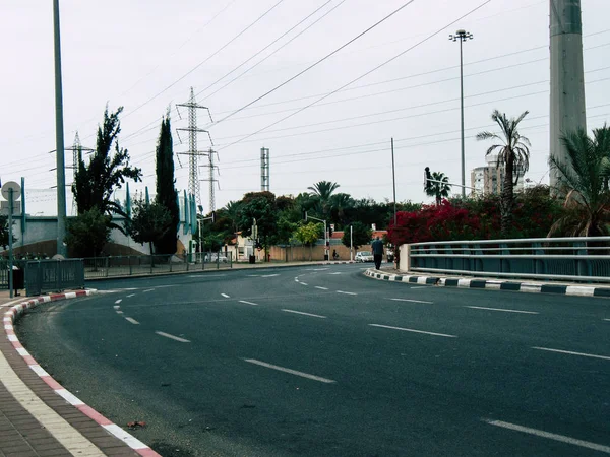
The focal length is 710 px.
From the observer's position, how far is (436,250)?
28.2m

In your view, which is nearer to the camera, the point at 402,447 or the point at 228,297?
the point at 402,447

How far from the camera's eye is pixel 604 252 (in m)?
18.5

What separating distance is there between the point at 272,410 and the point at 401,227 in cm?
2921

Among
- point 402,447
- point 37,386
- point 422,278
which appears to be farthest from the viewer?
point 422,278

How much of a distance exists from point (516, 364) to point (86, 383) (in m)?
5.06

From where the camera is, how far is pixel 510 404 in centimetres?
642

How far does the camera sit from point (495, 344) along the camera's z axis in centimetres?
980

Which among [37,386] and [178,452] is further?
[37,386]

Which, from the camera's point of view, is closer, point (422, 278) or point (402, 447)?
point (402, 447)

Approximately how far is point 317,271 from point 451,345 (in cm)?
3326

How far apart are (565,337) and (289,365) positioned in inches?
165

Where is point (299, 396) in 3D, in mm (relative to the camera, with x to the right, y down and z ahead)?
(-56, 1698, 7133)

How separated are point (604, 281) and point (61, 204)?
1819 cm

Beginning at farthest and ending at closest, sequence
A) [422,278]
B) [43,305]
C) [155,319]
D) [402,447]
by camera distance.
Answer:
[422,278], [43,305], [155,319], [402,447]

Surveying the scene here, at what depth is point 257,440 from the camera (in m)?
5.64

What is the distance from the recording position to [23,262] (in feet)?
90.1

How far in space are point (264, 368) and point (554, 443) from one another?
4266mm

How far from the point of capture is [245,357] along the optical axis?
31.4 ft

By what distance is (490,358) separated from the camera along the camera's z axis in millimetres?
8727

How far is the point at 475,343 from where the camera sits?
9969 mm

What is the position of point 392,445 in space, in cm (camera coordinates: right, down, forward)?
(66, 164, 533)

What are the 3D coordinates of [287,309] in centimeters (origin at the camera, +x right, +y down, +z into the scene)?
(-41, 186, 1623)
